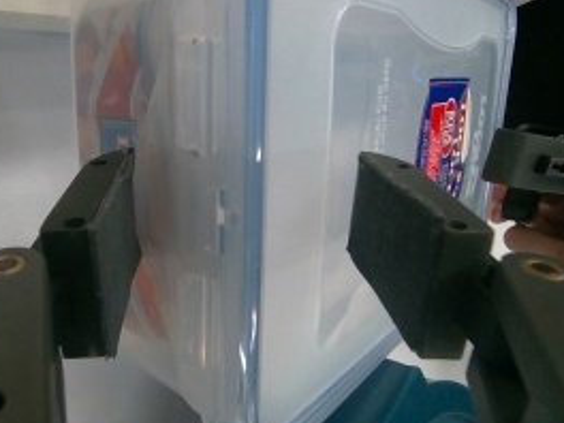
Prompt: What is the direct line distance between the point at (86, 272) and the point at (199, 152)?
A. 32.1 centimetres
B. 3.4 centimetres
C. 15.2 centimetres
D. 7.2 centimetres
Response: B. 3.4 centimetres

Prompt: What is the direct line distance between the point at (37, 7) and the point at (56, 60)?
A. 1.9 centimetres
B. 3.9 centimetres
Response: A. 1.9 centimetres

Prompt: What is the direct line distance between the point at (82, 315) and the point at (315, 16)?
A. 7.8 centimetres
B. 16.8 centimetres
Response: A. 7.8 centimetres

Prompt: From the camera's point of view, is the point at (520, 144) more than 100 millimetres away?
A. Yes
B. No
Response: A. Yes

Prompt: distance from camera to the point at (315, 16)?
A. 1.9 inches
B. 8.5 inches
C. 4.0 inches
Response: C. 4.0 inches

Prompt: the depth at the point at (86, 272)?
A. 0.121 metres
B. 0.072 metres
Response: B. 0.072 metres

